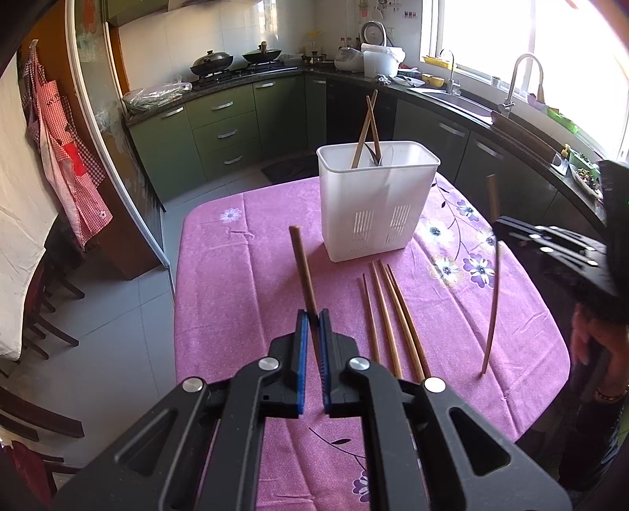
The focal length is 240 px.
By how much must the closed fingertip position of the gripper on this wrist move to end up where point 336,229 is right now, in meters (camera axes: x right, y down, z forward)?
(0.032, -0.071, 0.170)

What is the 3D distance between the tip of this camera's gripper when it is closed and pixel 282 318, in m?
0.183

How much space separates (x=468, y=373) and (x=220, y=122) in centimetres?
178.7

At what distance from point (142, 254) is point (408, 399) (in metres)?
1.475

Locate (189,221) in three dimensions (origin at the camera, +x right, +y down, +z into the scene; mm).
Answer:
(-244, -73, 436)

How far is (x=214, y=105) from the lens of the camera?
1.282 m

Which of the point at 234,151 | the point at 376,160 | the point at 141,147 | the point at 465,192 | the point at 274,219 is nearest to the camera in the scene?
the point at 376,160

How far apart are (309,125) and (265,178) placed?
56.0cm

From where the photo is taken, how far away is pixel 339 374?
7.5cm

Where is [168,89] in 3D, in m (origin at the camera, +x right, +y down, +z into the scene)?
(-0.950, -1.119, 1.101)

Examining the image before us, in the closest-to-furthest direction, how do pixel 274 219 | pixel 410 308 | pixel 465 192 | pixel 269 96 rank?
pixel 410 308
pixel 274 219
pixel 465 192
pixel 269 96

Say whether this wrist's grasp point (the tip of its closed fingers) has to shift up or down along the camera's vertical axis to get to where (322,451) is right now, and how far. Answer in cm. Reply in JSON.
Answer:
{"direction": "down", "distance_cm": 17.4}

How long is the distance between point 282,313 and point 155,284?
126.5 centimetres

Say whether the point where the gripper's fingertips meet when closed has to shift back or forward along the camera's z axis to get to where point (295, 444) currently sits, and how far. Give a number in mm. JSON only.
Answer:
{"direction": "forward", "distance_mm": 75}

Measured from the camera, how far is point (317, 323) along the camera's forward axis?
0.120 meters

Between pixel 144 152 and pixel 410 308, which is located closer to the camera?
pixel 410 308

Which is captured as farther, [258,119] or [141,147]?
[258,119]

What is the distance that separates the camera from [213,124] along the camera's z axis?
4.509 feet

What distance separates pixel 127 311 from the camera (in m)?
1.094

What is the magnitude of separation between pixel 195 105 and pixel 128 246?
97.3 cm

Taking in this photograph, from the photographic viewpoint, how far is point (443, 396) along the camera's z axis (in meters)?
0.057

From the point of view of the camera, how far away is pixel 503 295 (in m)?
0.302

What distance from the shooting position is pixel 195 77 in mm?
1386

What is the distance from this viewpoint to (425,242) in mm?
377

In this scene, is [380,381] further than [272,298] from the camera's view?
No

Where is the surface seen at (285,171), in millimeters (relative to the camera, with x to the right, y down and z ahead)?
(-209, -689, 1831)

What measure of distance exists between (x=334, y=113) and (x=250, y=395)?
166.4cm
